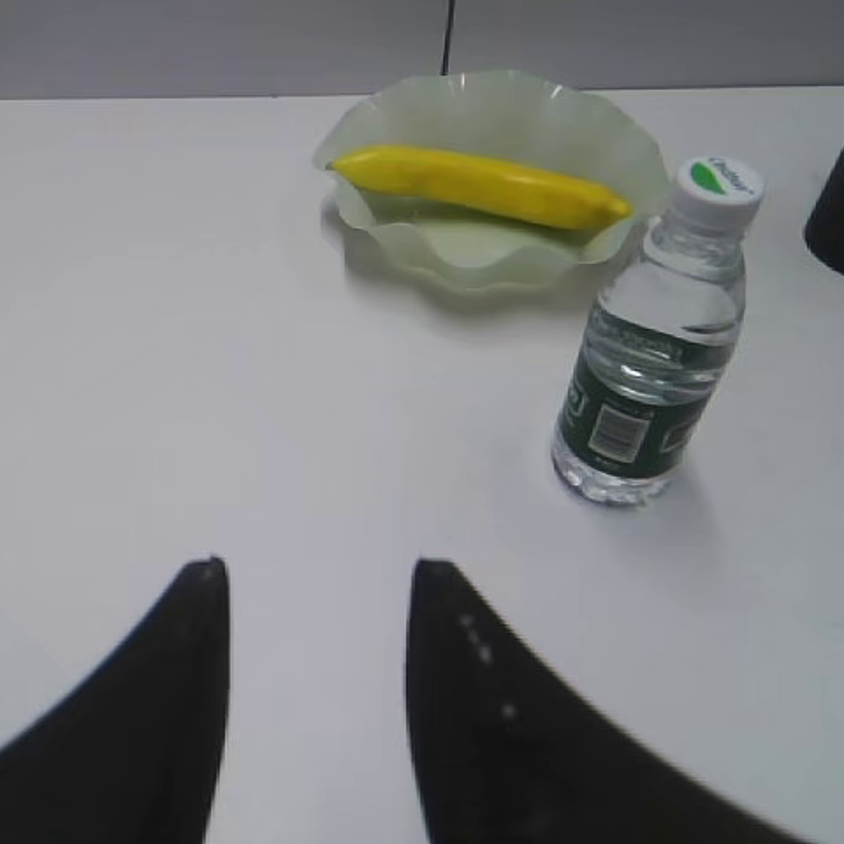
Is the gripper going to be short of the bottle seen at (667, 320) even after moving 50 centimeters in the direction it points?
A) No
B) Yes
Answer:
A)
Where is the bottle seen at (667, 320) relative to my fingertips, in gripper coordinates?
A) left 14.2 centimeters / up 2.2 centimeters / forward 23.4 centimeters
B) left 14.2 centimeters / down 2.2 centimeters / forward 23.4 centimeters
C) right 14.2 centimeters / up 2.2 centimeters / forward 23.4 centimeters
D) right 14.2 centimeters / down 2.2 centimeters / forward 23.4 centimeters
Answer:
D)
